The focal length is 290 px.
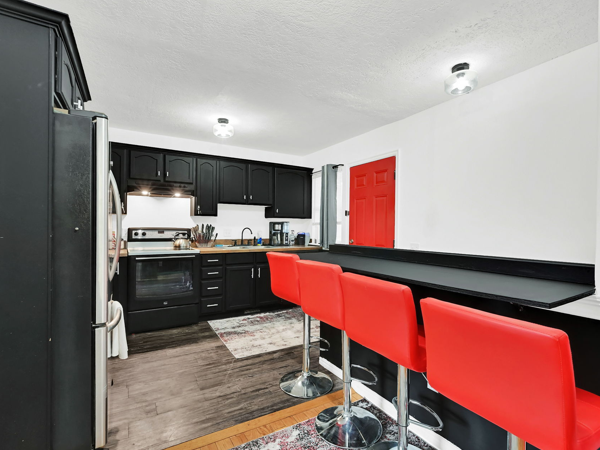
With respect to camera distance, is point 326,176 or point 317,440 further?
point 326,176

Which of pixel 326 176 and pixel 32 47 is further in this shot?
pixel 326 176

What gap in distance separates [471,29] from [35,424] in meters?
3.36

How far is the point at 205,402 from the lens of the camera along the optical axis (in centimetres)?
205

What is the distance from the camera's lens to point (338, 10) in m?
1.80

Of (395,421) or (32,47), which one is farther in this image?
(395,421)

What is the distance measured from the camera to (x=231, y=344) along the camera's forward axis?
3060 millimetres

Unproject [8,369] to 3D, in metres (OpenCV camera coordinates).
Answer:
(-1.33, 0.66, 1.33)

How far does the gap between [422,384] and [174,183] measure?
12.6ft

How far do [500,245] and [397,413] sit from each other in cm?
178

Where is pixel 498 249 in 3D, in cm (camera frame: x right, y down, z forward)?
(180, 23, 256)

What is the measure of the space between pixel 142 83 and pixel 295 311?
3399 millimetres

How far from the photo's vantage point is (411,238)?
132 inches

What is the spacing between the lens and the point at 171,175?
4100 millimetres

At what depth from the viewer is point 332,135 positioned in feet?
13.8

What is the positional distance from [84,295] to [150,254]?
2124 millimetres

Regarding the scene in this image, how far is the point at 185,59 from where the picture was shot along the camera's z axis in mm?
2347

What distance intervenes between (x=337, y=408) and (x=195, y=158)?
370 centimetres

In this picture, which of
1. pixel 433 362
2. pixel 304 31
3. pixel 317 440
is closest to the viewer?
pixel 433 362

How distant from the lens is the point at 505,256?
251 cm

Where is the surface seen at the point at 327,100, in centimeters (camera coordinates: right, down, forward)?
(30, -132, 306)

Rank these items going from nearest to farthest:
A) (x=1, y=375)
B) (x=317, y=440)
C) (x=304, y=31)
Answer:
(x=1, y=375)
(x=317, y=440)
(x=304, y=31)

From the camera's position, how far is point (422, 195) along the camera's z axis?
10.6 feet
